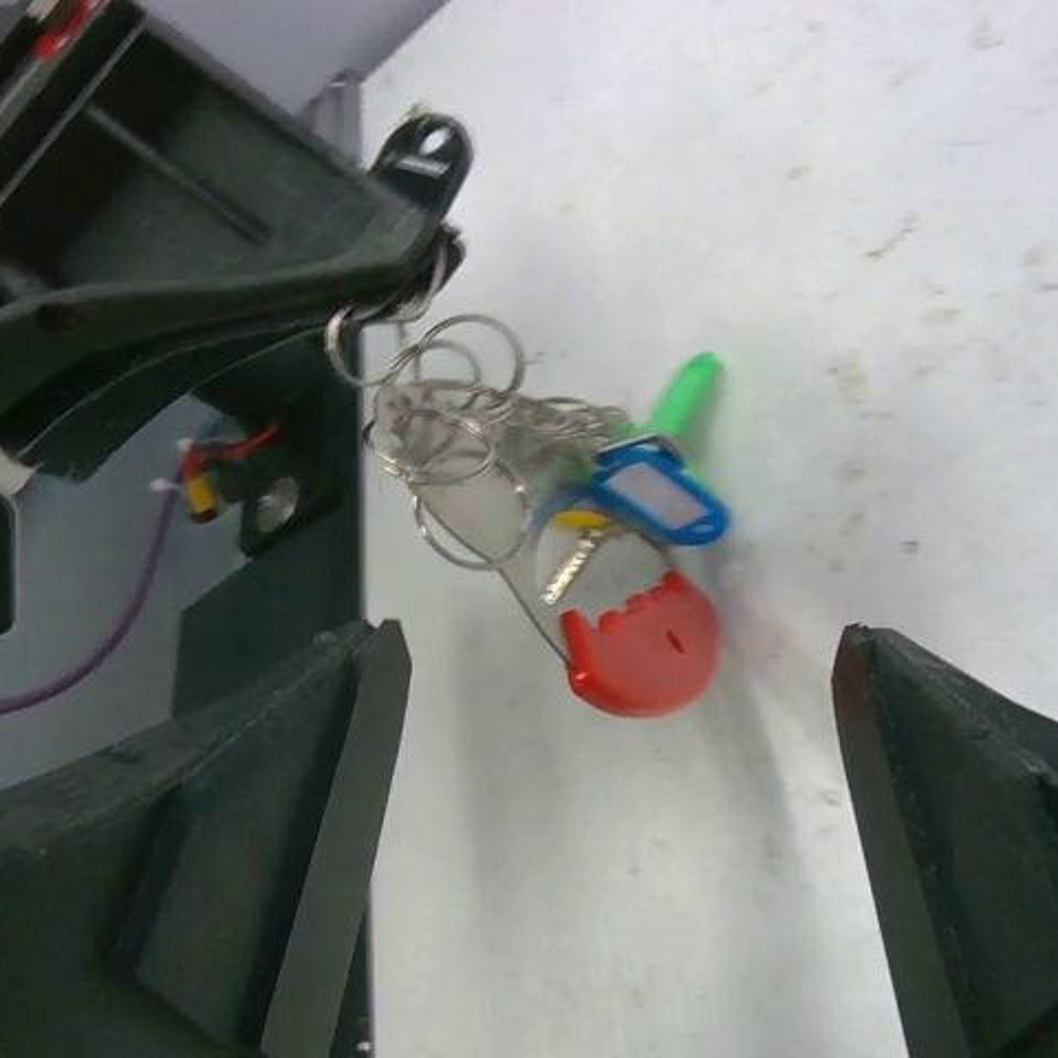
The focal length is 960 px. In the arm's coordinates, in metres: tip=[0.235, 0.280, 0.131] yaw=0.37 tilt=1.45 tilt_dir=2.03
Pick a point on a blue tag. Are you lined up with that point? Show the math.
Blue tag: pixel (646, 490)
Spot straight below the gripper: (916, 815)
Error right in the picture ~ -0.039 m
Error up in the picture ~ 0.079 m
Picture right, in the arm's axes = (cos(yaw), sin(yaw)) = (cos(0.37), sin(0.37)) = (0.932, 0.362)
Picture up, in the arm's axes = (-sin(yaw), cos(yaw)) = (-0.362, 0.932)
Move = error right * picture right + error up * picture up = -0.039 * (0.932, 0.362) + 0.079 * (-0.362, 0.932) = (-0.065, 0.060) m
Goal = tip + move = (0.235, 0.280) + (-0.065, 0.060) = (0.170, 0.340) m
Distance to move = sqrt((-0.065)**2 + 0.060**2) = 0.088 m
Lined up (within 0.02 m)? 0.088 >= 0.02, so no
